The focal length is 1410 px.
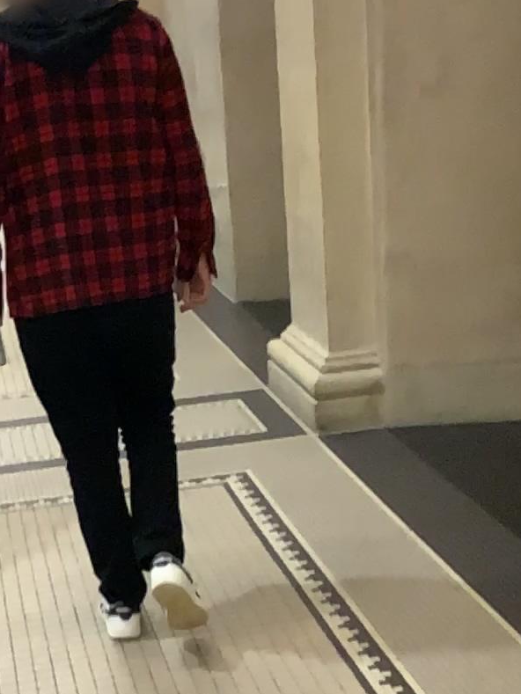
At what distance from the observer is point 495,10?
4753 mm

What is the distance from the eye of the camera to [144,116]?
315cm

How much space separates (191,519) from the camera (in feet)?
14.2

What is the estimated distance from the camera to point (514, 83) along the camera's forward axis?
4.81m

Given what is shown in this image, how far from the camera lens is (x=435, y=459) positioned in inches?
183

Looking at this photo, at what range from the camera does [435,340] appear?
16.5 ft

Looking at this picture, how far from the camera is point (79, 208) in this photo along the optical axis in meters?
3.10

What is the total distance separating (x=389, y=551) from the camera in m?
3.94
